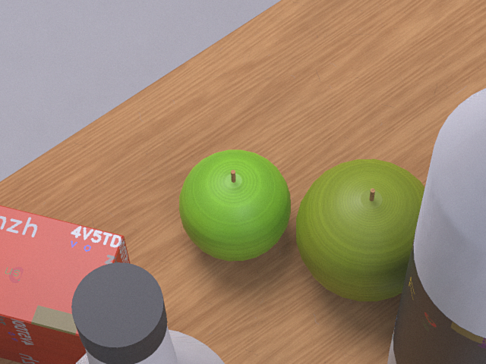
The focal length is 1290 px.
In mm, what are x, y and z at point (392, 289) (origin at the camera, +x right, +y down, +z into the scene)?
(82, 59, 703)

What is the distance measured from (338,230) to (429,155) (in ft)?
0.409

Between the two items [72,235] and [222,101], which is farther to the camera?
[222,101]

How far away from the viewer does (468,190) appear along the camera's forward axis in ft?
1.632

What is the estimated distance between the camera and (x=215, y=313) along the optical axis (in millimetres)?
742

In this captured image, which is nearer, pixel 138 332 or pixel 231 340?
pixel 138 332

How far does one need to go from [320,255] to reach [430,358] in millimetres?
103

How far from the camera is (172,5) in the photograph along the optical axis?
1.615m

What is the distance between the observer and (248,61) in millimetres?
824

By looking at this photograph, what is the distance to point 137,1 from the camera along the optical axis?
1619 mm

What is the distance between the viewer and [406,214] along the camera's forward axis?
69.1cm

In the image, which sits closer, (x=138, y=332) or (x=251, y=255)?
(x=138, y=332)

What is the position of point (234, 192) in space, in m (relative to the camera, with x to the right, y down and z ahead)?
(-0.005, 0.006, 0.712)

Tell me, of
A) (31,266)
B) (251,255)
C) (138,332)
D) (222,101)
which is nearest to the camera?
(138,332)

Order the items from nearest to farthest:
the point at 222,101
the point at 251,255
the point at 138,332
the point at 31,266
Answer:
the point at 138,332
the point at 31,266
the point at 251,255
the point at 222,101

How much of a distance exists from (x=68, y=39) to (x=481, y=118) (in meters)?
1.150

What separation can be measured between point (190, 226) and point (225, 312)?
5.7cm

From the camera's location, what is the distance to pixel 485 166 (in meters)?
0.489

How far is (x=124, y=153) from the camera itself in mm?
793

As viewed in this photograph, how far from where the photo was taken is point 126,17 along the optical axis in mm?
1608

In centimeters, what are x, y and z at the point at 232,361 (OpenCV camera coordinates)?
(-0.6, 10.1, 72.7)

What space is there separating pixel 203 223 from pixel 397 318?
0.123 metres
